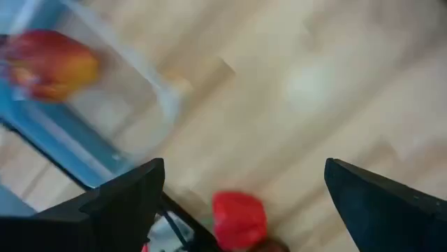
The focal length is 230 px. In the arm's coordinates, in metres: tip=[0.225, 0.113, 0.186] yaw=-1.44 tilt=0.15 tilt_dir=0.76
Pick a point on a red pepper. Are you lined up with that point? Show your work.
Red pepper: at (238, 218)
Spot straight below the gripper: (246, 109)
Error right in the picture: about -0.009 m
Error up in the picture: about -0.134 m
Picture right, in the arm's axes = (cos(yaw), sin(yaw)) = (cos(-1.44), sin(-1.44)) = (0.130, -0.991)
Picture up, in the arm's axes = (-sin(yaw), cos(yaw)) = (0.991, 0.130)
Move = error right * picture right + error up * picture up = -0.009 * (0.130, -0.991) + (-0.134) * (0.991, 0.130) = (-0.134, -0.009) m
New position = tip + move = (0.225, 0.113) + (-0.134, -0.009) = (0.091, 0.104) m
Length of the move = sqrt((-0.134)^2 + (-0.009)^2) = 0.134 m
Lined up (within 0.02 m)? 0.134 >= 0.02, so no
